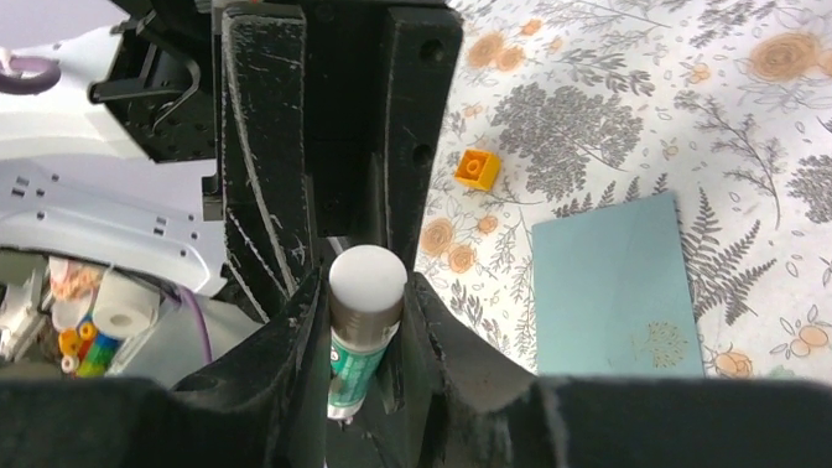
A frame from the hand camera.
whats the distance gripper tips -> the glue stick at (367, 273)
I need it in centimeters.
Roughly 1.7 cm
